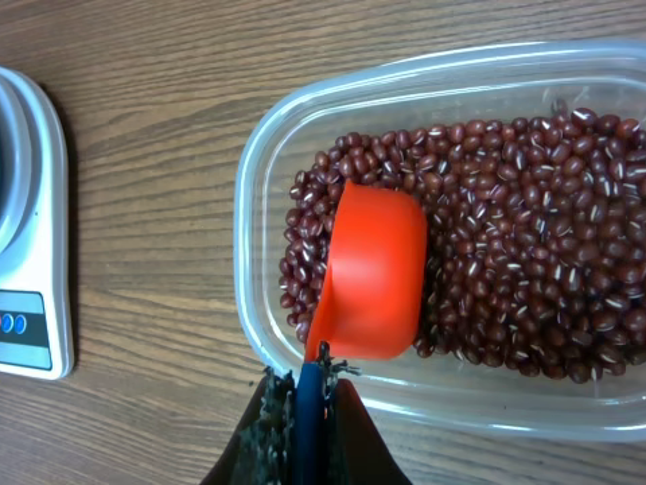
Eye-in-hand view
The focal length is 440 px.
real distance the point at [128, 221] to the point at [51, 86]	12.6 cm
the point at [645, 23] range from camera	17.8 cm
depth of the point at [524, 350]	14.9 cm
